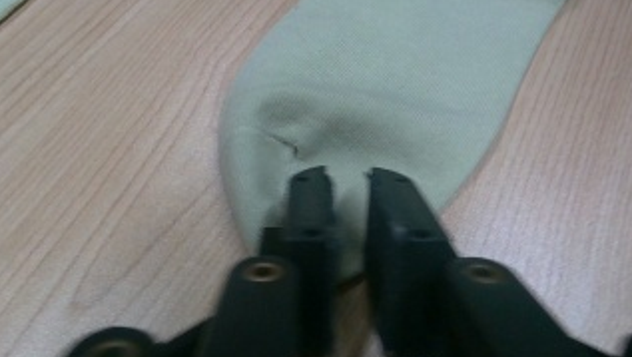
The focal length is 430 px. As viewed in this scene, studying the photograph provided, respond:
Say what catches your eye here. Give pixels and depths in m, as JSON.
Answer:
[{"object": "sock", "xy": [403, 62], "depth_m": 0.138}]

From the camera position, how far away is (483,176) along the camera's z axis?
0.123 m

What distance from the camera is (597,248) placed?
0.113 metres

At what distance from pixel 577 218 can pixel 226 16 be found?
0.125 m

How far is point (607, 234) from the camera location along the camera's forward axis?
0.379 feet

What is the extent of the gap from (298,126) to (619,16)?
127 millimetres

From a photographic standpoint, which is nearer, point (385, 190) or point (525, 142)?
point (385, 190)

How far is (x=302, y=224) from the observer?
0.253 feet

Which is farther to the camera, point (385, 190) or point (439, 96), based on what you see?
point (439, 96)

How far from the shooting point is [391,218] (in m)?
0.077

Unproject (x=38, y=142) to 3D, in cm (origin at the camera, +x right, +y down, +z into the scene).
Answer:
(-8.1, -1.0, 12.3)

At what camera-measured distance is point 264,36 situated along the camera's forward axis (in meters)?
0.144

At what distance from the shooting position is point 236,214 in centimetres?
10.6

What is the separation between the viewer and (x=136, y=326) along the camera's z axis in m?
0.100

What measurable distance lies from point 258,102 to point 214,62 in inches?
1.51

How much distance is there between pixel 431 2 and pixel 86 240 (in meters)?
0.132

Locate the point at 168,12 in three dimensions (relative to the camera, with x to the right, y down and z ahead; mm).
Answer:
(-51, -57, 149)

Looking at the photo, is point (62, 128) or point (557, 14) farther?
point (557, 14)
